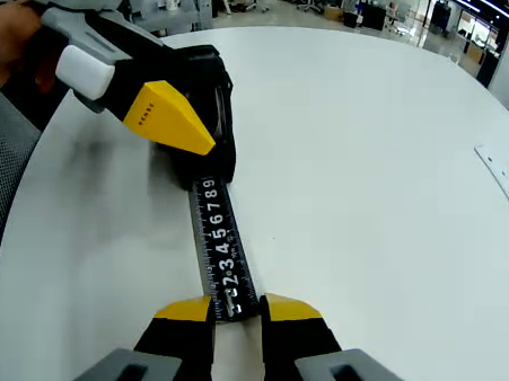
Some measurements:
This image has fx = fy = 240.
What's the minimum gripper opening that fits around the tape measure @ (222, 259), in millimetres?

about 26 millimetres

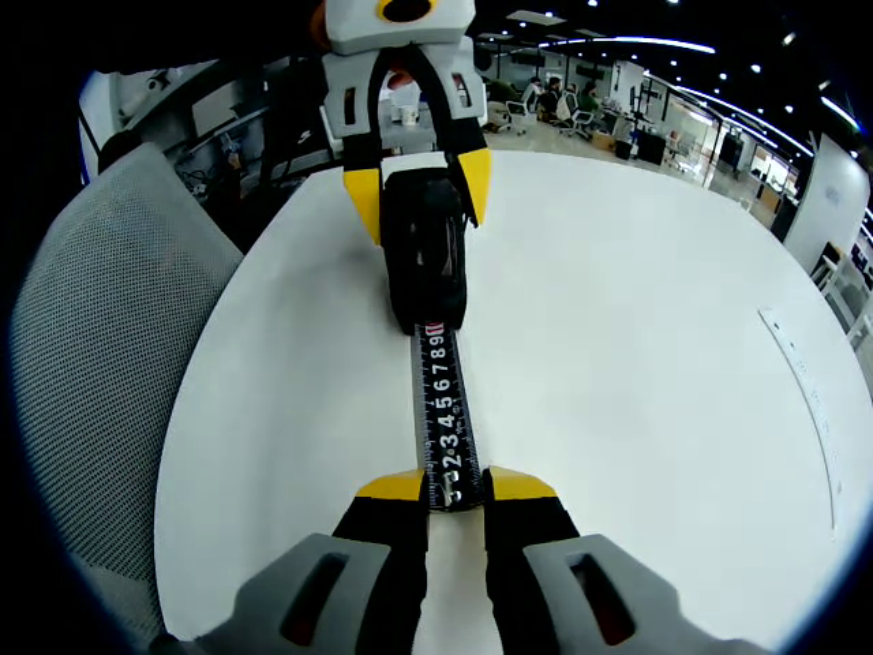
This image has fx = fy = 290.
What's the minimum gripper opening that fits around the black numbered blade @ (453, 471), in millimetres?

about 23 millimetres

